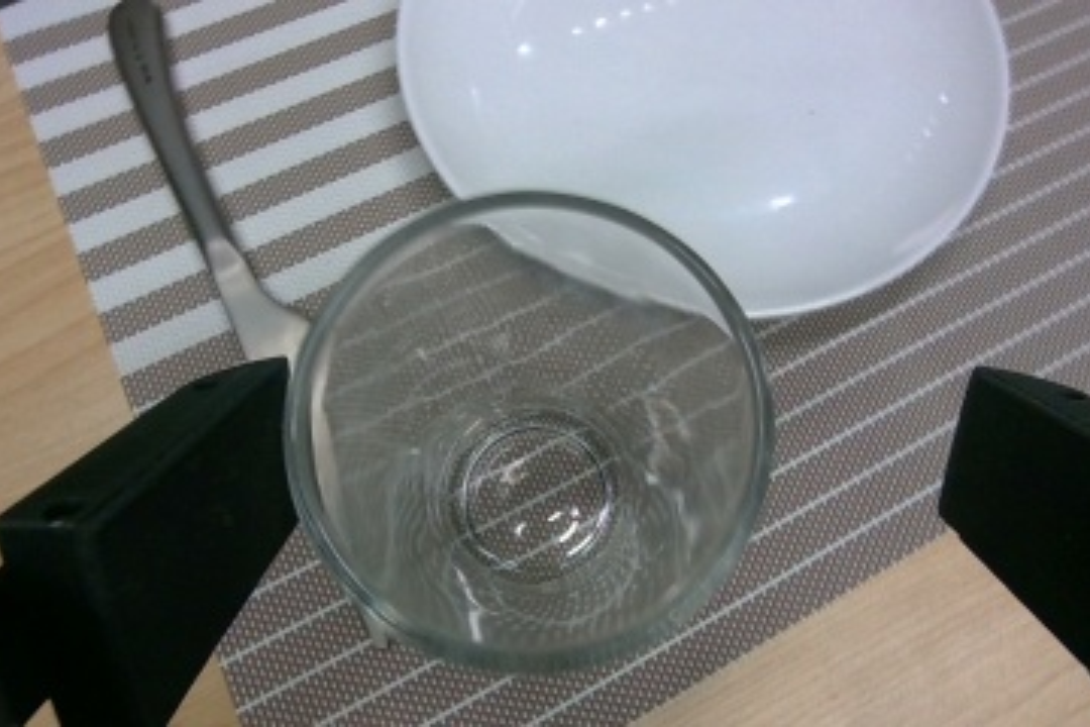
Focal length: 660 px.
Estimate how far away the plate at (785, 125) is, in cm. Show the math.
Real size ≈ 17.7 cm
Edge pixels: (431, 159), (994, 159)
Size in pixels = 994 - 431 = 563 px
Depth = focal length × real size / size in pixels = 660 × 17.7 / 563 = 20.7 cm
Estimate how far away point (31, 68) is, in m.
0.223
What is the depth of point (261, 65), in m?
0.226
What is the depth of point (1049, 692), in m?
0.179
